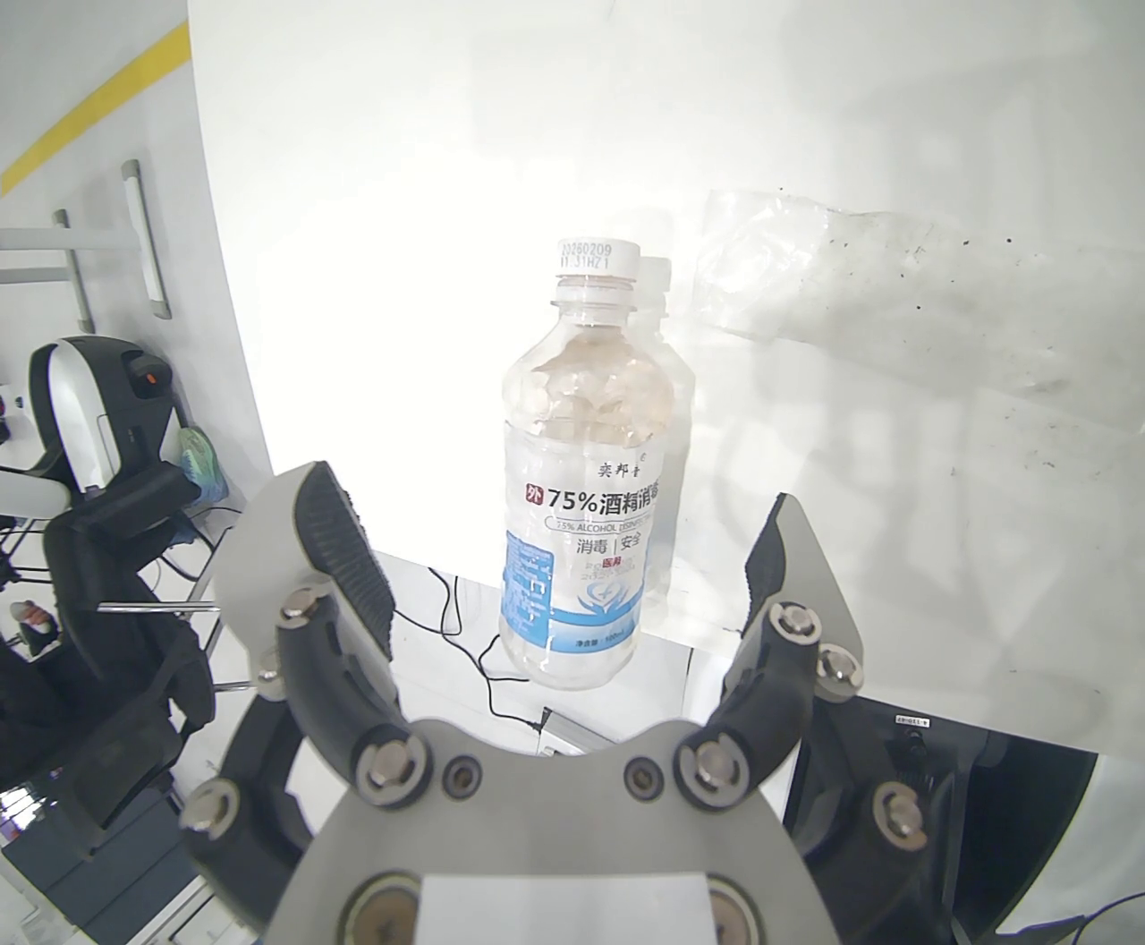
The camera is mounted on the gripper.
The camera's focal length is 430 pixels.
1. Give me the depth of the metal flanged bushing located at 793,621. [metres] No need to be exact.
0.08m.
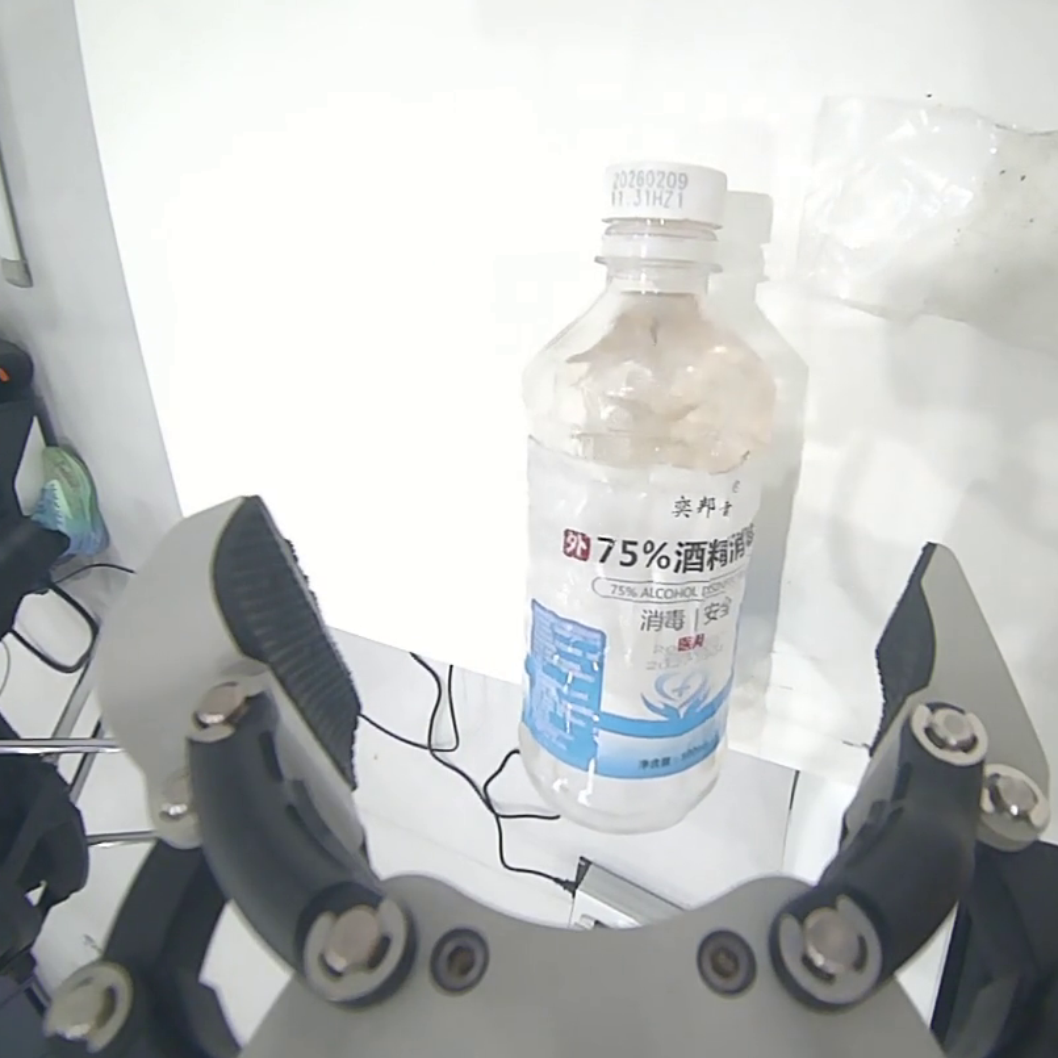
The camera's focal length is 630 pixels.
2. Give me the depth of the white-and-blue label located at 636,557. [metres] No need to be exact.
0.14m.
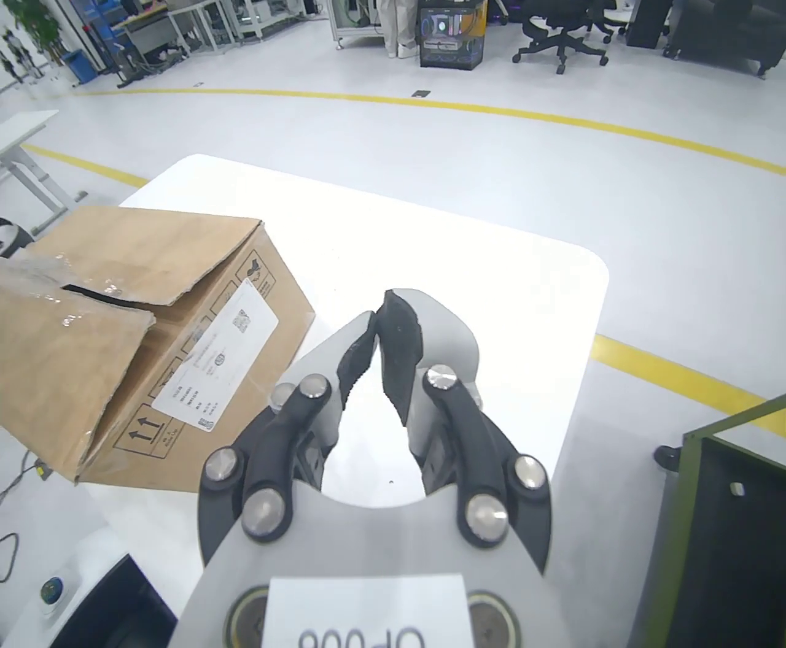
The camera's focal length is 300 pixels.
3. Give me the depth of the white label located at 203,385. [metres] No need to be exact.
0.26m.
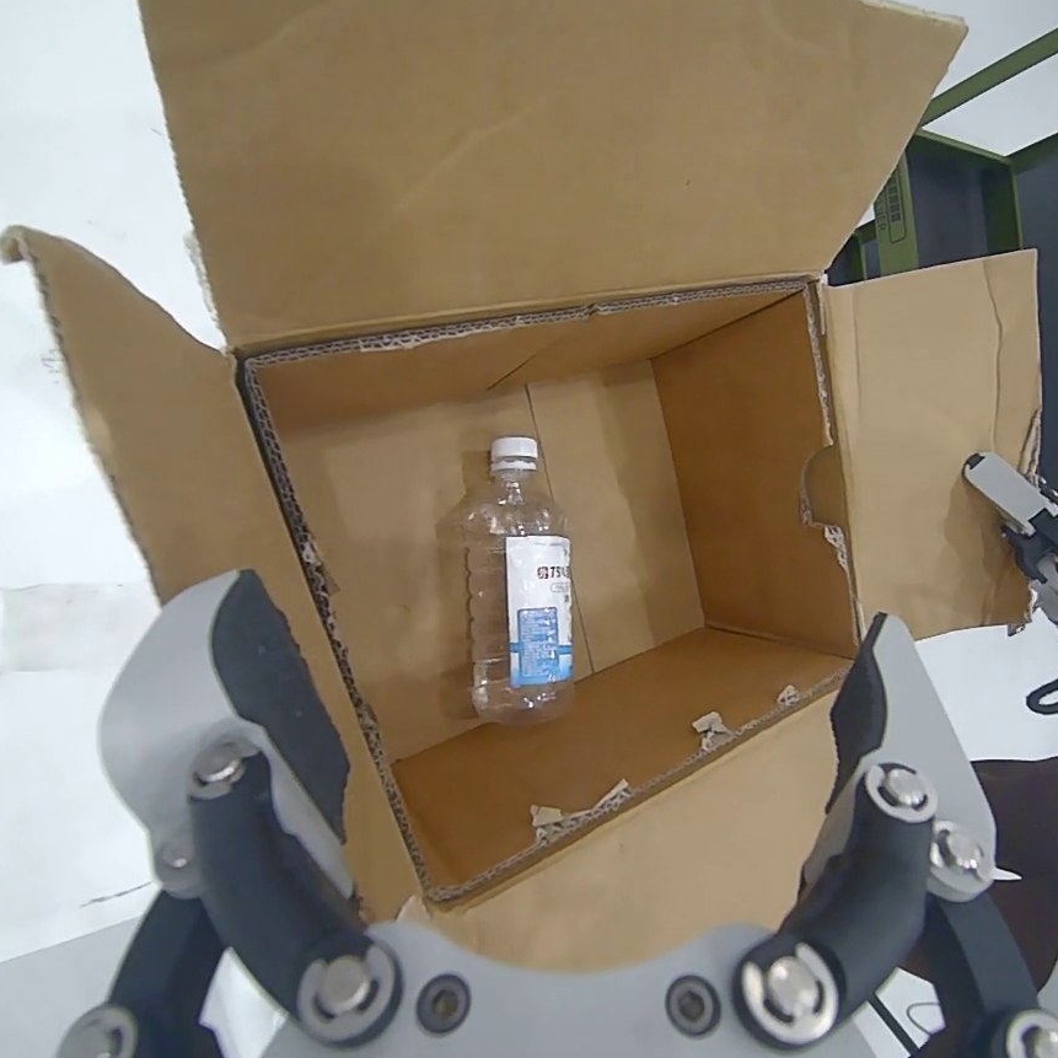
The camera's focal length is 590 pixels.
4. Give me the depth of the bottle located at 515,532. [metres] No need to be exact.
0.38m.
